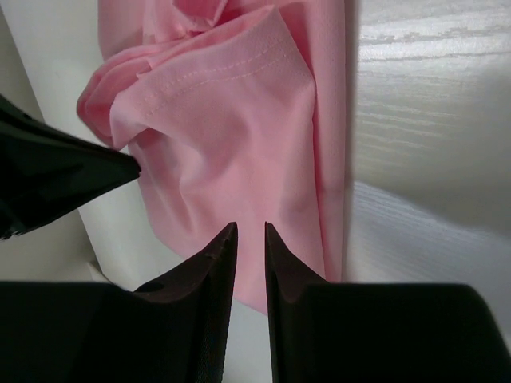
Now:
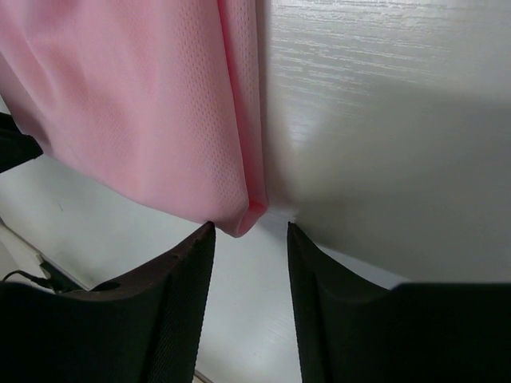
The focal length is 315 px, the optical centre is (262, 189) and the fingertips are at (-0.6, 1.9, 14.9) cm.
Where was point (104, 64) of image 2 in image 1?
[233, 212]
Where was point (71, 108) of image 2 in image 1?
[204, 236]
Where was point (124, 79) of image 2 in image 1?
[246, 224]
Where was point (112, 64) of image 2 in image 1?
[239, 214]
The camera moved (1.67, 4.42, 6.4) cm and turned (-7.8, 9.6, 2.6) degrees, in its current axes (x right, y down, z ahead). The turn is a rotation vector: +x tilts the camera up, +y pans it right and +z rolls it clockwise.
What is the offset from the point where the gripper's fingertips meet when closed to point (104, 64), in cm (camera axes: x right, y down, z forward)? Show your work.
Same point in image 1: (233, 212)
Lens distortion: small
Corrected for the turn = (233, 212) rotated by (7.8, -9.6, -2.6) degrees = (179, 172)
Shift in y = 172 − 64 = 108 px
Pixels from centre = 172 − 189 = -17 px
Depth = (focal length × move down − pixels from centre × move ahead) / shift = (315 × 4.42 − (-17) × 6.4) / 108 = (1392.3 − (-108.8)) / 108 = 1501.1 / 108 = 13.9 cm
Right of the camera ≈ -7.1 cm
Down from the camera ≈ -5.6 cm
From the fingertips = (right, down, depth) − fingertips = (-7.1, -5.6, 13.9) − (-0.6, 1.9, 14.9) = (-6.5, -7.5, -1.0) cm
Between the fingers? no
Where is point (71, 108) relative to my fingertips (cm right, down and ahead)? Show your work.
Same point in image 1: (204, 236)
Lens distortion: small
Corrected for the turn = (204, 236) rotated by (7.8, -9.6, -2.6) degrees = (149, 198)
Shift in y = 198 − 108 = 90 px
Pixels from centre = 198 − 189 = 9 px
Depth = (focal length × move down − pixels from centre × move ahead) / shift = (315 × 4.42 − 9 × 6.4) / 90 = (1392.3 − 57.6) / 90 = 1334.7 / 90 = 14.8 cm
Right of the camera ≈ -9.1 cm
Down from the camera ≈ -3.9 cm
From the fingertips = (right, down, depth) − fingertips = (-9.1, -3.9, 14.8) − (-0.6, 1.9, 14.9) = (-8.5, -5.8, -0.1) cm
Between the fingers? no
